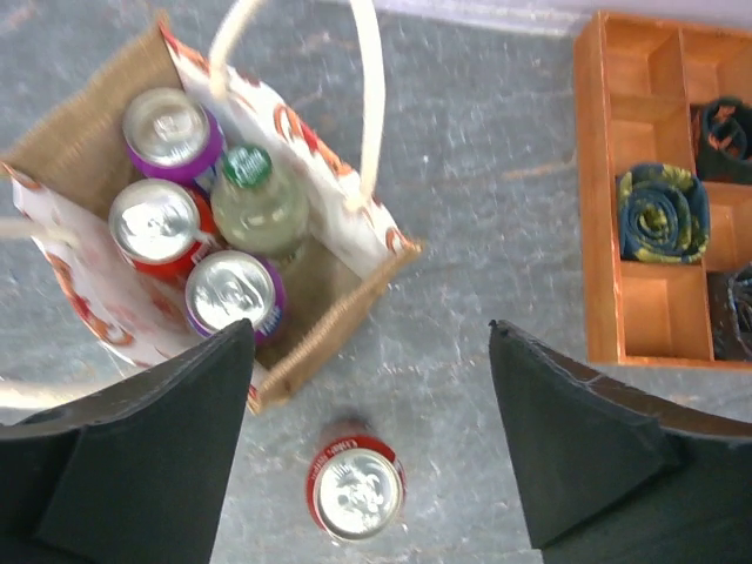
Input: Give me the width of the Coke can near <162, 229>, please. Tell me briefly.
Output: My estimate is 6.4 cm.
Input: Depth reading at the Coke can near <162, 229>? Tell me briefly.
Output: 29.1 cm from the camera.
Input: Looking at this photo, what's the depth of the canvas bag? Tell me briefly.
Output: 28.9 cm.
